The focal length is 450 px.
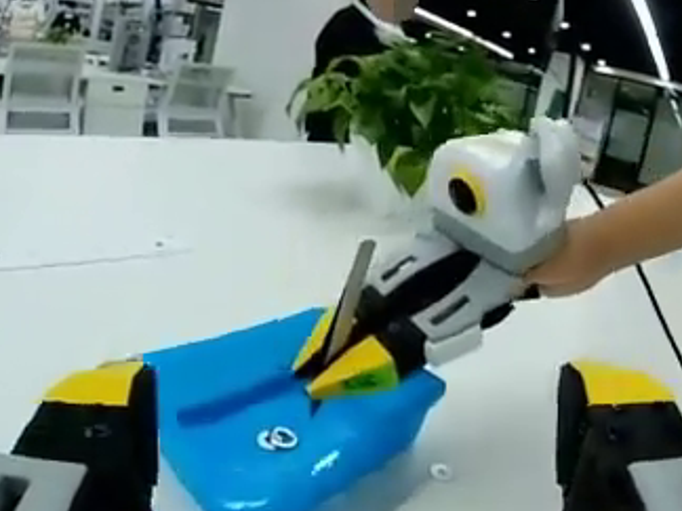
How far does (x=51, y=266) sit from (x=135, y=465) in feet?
1.30

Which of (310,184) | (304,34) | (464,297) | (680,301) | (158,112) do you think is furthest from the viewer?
(304,34)

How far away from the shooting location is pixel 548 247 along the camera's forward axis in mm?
235

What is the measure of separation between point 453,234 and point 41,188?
0.59 metres

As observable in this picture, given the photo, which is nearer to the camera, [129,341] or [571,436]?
[571,436]

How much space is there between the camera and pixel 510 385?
1.202 feet

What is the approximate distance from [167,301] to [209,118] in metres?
2.68

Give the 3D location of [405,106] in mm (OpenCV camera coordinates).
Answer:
(100, -231, 661)

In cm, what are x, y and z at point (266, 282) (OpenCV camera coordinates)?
(-8.0, 3.0, 47.4)

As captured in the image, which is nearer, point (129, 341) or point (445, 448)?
point (445, 448)

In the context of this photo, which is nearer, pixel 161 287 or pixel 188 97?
pixel 161 287

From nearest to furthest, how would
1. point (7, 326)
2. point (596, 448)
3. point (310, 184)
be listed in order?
point (596, 448)
point (7, 326)
point (310, 184)

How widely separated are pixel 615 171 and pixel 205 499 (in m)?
5.97

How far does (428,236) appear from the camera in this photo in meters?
0.28

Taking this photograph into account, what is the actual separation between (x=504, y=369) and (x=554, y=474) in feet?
0.46

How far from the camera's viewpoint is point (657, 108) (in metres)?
4.31

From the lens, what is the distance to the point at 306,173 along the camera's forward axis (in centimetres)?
99.2

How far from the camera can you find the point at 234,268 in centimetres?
49.0

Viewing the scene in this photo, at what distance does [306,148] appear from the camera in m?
1.30

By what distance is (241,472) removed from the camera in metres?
0.24

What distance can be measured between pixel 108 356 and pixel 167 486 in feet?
0.41

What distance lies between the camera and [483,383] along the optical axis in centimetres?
36.7

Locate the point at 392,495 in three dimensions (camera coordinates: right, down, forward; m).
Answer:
(0.029, 0.149, 0.244)
